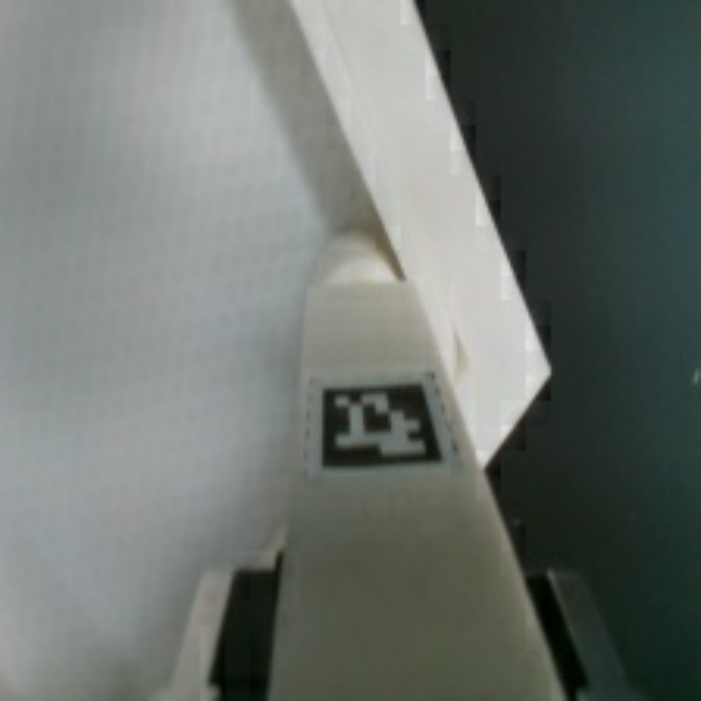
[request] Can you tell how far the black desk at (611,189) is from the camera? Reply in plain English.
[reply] From the lens, the black desk at (611,189) is about 18.7 cm away.
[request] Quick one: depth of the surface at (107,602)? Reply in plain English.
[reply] The distance from the camera to the surface at (107,602) is 19.0 cm.
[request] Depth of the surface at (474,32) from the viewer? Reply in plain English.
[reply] The surface at (474,32) sits 17.2 cm from the camera.
